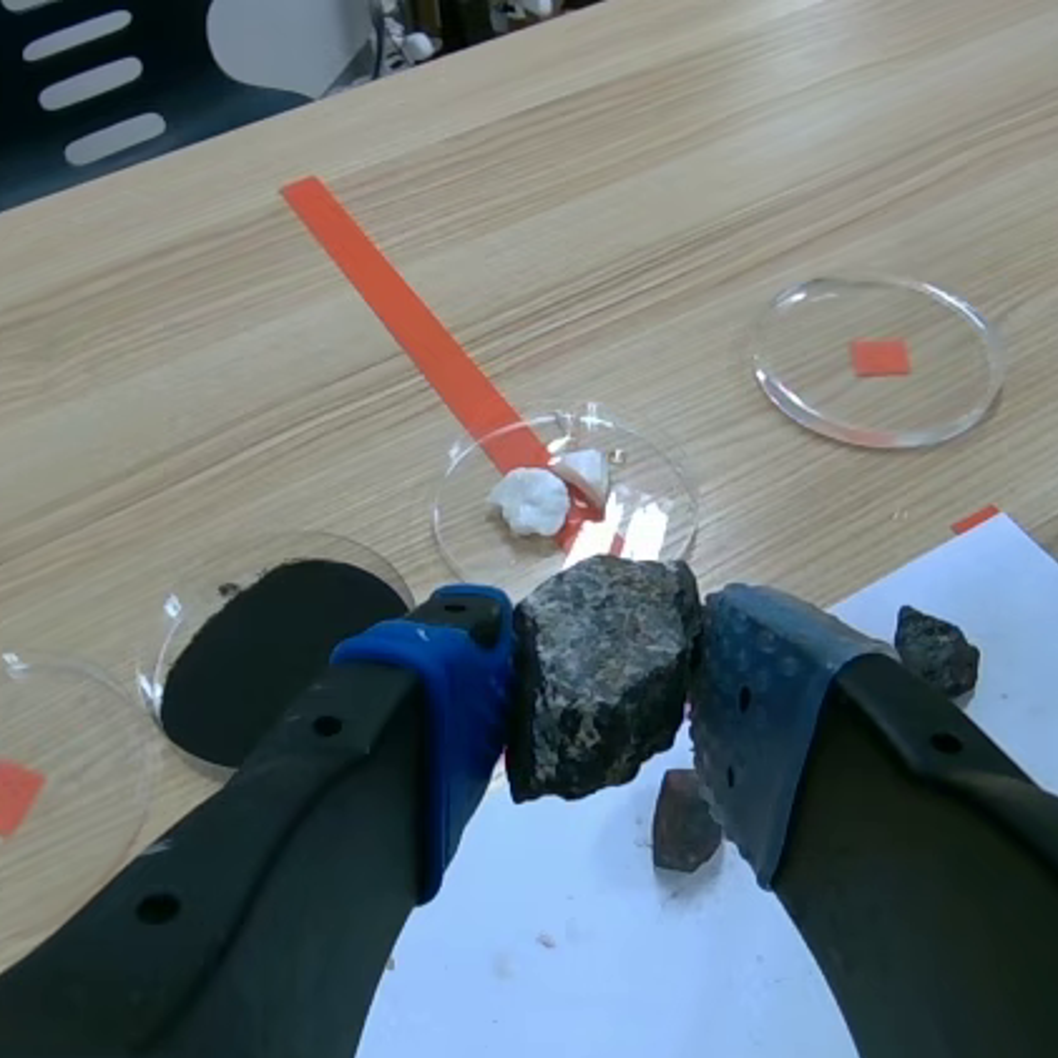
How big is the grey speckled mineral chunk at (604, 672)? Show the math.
Physical size ≈ 3.4 cm
Edge pixels: (597, 790), (611, 559)
Size in pixels = √((611 - 597)² + (790 - 559)²) = 231 px
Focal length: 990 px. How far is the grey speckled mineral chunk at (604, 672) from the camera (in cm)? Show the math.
Depth = focal length × physical size / size in pixels = 990 × 3.4 / 231 = 14.6 cm
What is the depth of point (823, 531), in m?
0.324
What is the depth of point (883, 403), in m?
0.355
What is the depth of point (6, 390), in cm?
38.4
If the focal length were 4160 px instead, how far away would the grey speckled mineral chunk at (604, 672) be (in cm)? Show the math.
Depth = focal length × physical size / size in pixels = 4160 × 3.4 / 231 = 61.2 cm
